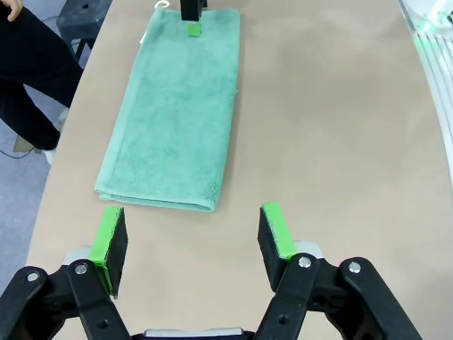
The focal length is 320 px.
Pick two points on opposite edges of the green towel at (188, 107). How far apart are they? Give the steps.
True size ~ 16.8 cm
Edge pixels: (124, 98), (232, 114)
Size in the image = sqrt((232 - 124)**2 + (114 - 98)**2) = 109 px
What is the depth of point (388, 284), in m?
0.318
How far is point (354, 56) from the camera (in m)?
0.484
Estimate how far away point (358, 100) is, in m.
0.444
